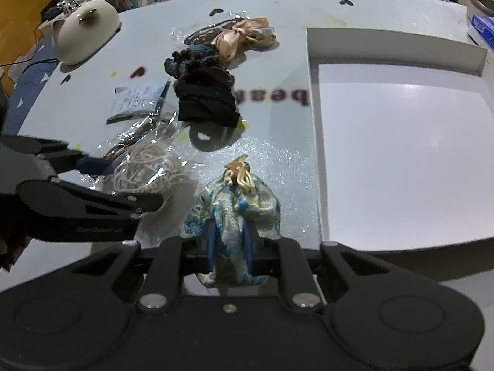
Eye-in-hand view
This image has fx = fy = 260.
Give the depth of the black cloth seen at (201, 104) relative to the camera.
28.1 centimeters
Longest side of the black cloth seen at (201, 104) — how long?
6.6 centimeters
